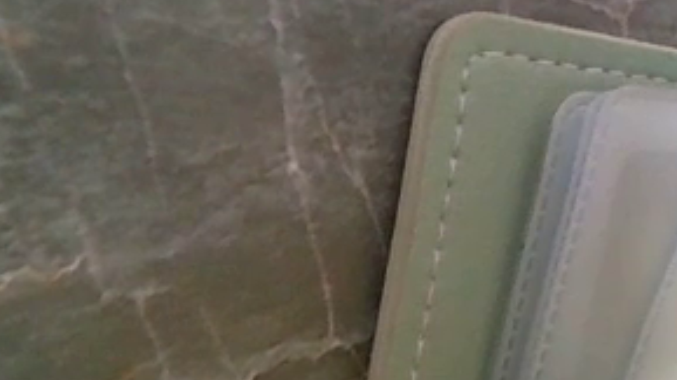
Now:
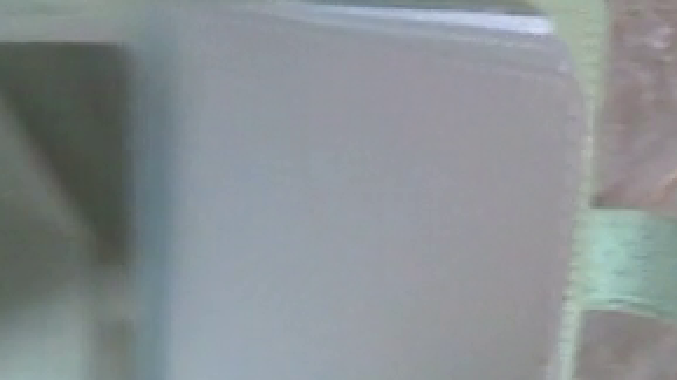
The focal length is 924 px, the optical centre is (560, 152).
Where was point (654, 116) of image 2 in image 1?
out of view
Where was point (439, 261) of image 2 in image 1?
out of view
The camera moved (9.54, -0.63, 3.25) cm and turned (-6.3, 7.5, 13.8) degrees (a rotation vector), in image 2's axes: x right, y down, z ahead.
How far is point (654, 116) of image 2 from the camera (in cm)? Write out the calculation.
Same point in image 1: out of view, so can't triangulate
Estimated depth ≈ 19.4 cm
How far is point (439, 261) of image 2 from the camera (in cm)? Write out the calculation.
Same point in image 1: out of view, so can't triangulate
Estimated depth ≈ 15.6 cm
